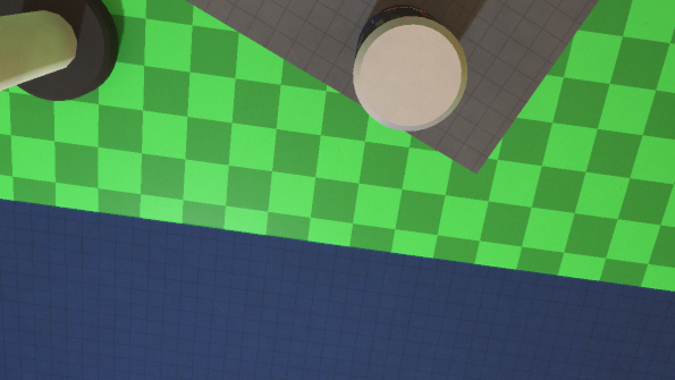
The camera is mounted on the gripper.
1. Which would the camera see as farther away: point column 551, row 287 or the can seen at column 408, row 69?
point column 551, row 287
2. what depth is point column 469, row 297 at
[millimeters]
1354 millimetres
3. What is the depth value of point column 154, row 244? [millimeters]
1347 millimetres
